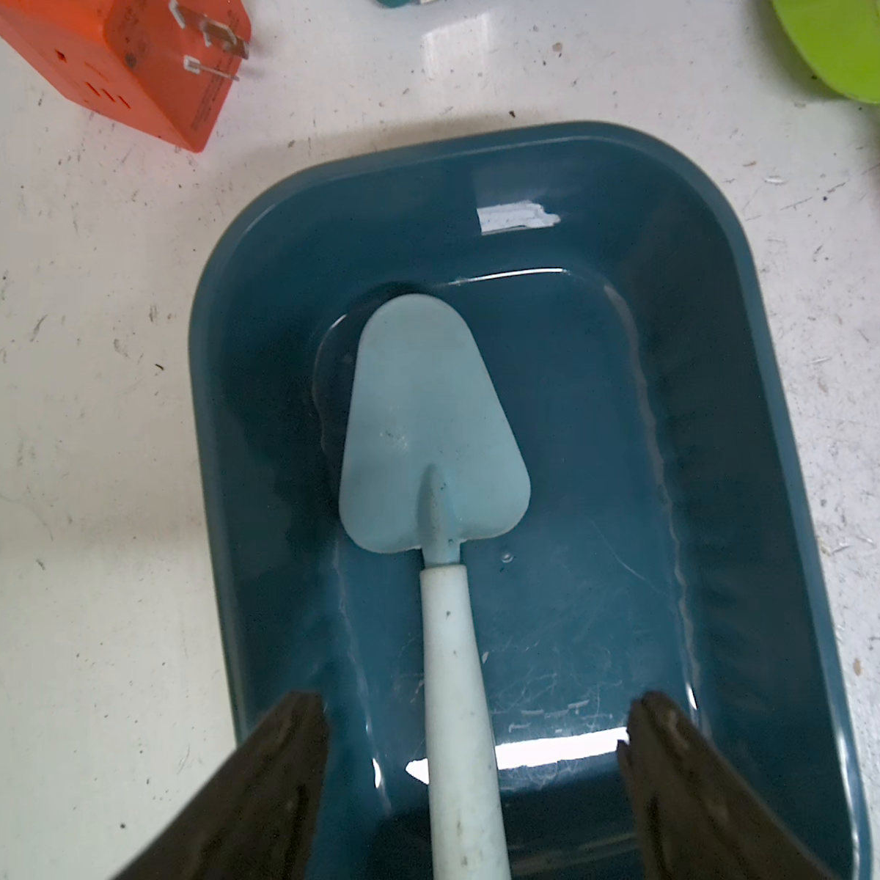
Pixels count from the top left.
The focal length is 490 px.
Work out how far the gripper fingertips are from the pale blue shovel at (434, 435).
About 111 mm.
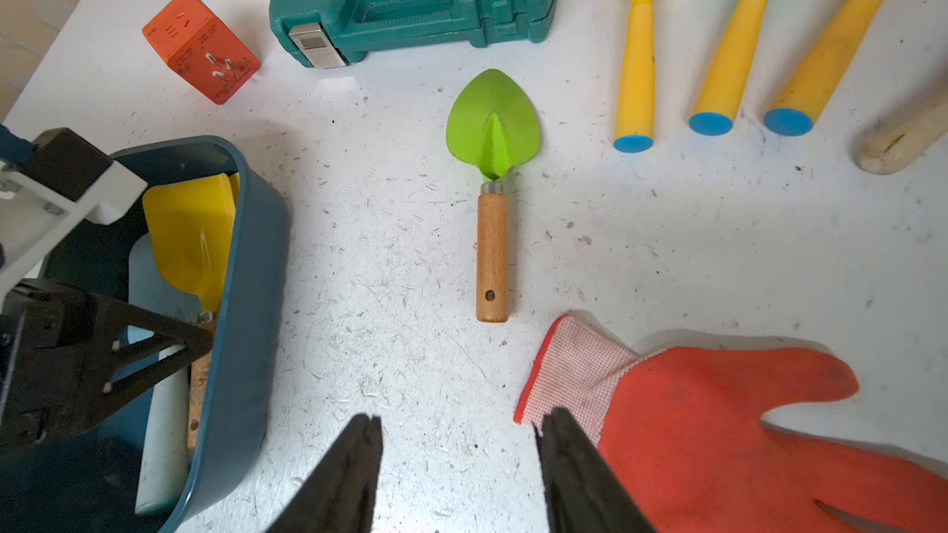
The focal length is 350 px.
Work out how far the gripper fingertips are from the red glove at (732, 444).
About 176 mm.
